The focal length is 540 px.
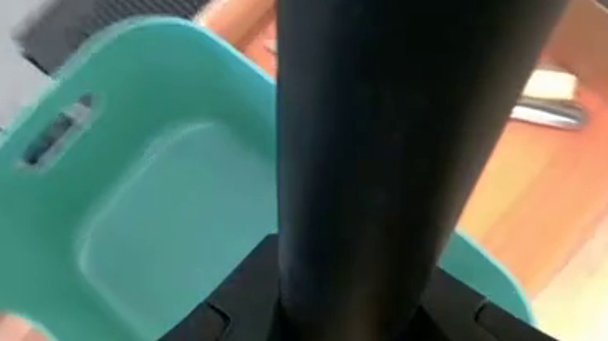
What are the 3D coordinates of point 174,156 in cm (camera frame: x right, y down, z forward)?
(-9.3, -1.0, 38.0)

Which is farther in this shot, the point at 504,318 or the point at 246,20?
the point at 246,20

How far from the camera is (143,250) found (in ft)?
1.216

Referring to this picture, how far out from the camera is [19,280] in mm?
299

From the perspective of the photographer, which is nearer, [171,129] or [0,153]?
[0,153]

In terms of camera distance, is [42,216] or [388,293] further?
[42,216]

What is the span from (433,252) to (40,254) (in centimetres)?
32.2

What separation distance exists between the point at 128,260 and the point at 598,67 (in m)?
0.348

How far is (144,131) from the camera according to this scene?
358 mm

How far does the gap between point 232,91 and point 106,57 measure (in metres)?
0.078

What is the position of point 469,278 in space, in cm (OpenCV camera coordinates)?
(8.2, 5.4, 26.9)

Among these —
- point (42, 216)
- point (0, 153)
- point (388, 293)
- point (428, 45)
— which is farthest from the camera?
point (42, 216)

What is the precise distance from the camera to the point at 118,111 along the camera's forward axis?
32.1 centimetres

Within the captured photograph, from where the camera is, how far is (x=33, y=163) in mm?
296

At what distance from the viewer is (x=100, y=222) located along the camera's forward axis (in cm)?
37.2

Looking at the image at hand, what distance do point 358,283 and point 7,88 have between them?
146.8 cm

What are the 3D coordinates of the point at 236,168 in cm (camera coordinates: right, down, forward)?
(-4.9, -0.2, 38.0)

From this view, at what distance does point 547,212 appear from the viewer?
0.378 meters

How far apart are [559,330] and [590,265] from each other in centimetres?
4.9

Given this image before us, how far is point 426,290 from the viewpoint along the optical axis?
78 mm

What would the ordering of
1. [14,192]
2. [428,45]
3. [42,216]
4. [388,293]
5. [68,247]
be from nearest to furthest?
1. [428,45]
2. [388,293]
3. [14,192]
4. [42,216]
5. [68,247]

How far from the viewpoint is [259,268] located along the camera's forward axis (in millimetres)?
88
